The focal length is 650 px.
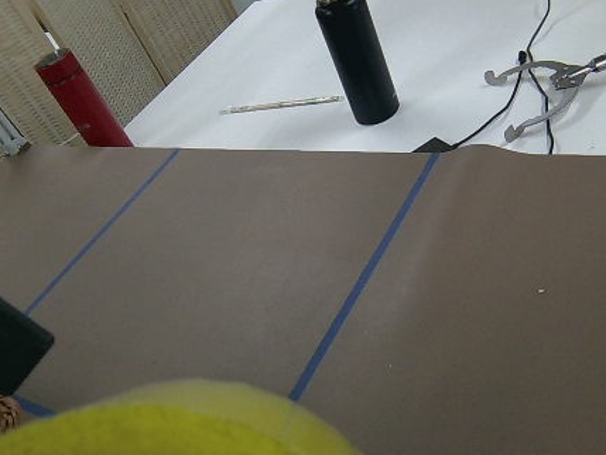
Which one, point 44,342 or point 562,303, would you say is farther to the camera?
point 562,303

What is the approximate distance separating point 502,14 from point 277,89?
40.3 cm

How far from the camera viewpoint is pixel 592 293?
486mm

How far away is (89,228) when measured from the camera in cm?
86.4

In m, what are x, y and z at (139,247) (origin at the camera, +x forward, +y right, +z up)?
(0.782, -0.195, -0.025)

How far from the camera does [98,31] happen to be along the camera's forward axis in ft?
5.98

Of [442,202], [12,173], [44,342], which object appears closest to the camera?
[44,342]

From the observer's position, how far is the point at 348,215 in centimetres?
67.3

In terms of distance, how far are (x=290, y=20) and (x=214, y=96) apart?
27.6 centimetres

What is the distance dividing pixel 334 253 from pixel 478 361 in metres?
0.20

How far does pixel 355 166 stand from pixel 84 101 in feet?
1.81

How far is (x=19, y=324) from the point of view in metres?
0.29

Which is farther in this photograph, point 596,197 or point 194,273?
point 194,273

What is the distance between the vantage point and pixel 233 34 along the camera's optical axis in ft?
4.86

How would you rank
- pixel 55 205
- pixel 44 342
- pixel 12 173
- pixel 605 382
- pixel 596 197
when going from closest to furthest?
1. pixel 44 342
2. pixel 605 382
3. pixel 596 197
4. pixel 55 205
5. pixel 12 173

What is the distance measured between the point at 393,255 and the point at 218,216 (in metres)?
0.25

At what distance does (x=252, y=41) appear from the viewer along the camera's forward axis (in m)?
1.41

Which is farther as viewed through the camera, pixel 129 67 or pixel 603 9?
pixel 129 67

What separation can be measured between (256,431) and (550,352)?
39.9cm

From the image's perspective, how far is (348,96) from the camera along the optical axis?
38.34 inches

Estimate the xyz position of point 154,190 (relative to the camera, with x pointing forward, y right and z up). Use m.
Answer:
(0.874, -0.196, 0.049)

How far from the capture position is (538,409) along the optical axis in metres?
0.43

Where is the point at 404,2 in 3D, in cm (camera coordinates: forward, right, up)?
(126.0, 19.4, 42.9)
